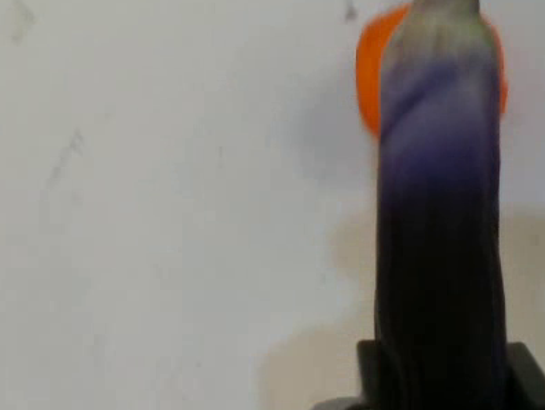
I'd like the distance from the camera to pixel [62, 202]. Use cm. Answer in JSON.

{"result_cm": 42.7}

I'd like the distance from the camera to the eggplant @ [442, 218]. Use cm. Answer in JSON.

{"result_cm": 15.9}

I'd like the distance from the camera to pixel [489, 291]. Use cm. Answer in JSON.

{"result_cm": 15.8}

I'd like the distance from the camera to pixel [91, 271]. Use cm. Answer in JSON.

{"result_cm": 41.6}

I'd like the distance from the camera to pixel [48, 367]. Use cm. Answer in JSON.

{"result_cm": 41.8}

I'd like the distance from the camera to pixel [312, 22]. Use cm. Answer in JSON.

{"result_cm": 39.1}

